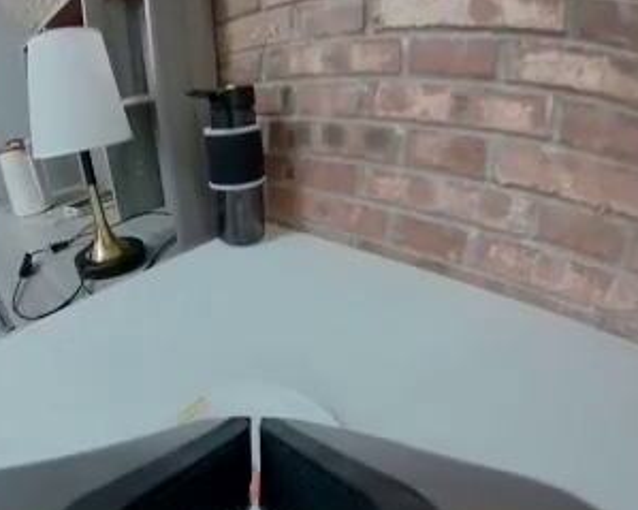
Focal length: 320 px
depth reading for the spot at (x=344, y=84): 0.440 m
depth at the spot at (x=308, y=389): 0.276 m
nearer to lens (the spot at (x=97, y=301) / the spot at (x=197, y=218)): the spot at (x=97, y=301)
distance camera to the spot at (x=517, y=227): 0.388 m
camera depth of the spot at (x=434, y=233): 0.452 m
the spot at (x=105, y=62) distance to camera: 0.361 m
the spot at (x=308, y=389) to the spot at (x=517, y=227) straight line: 0.319 m
